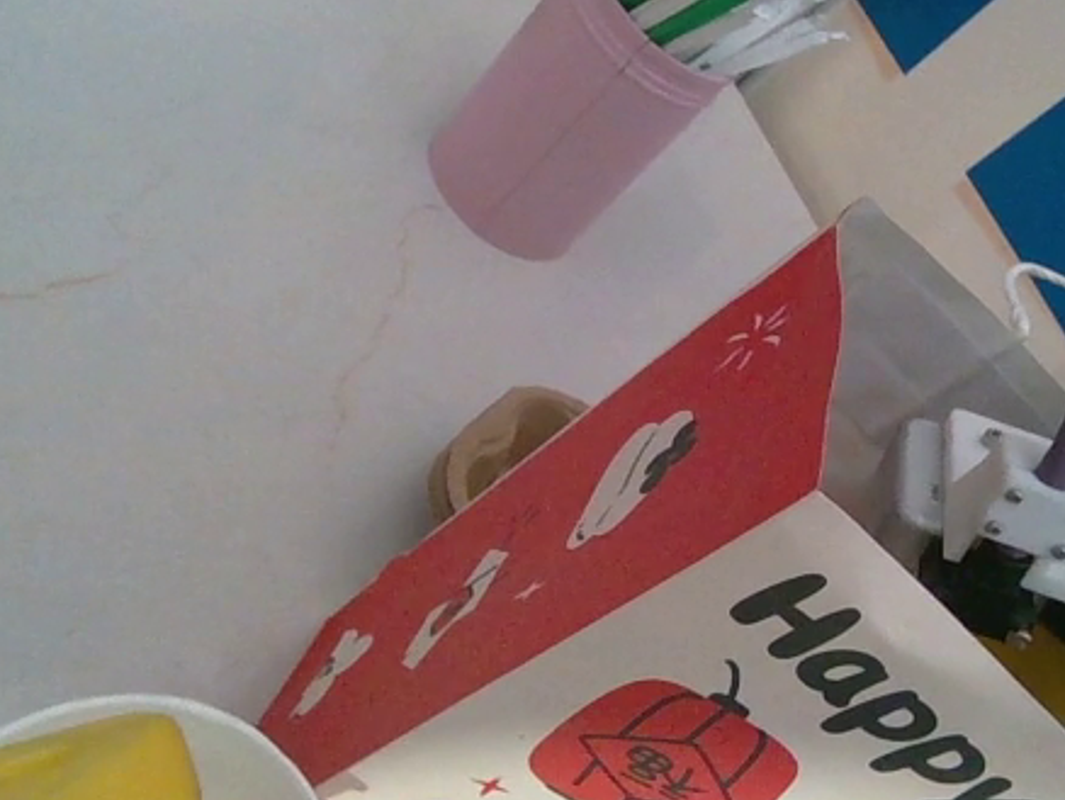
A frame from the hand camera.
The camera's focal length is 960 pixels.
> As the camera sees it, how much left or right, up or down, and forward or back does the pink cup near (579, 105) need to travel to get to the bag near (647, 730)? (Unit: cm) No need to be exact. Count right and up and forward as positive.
[4, -22, -30]
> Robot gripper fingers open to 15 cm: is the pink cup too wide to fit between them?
No.
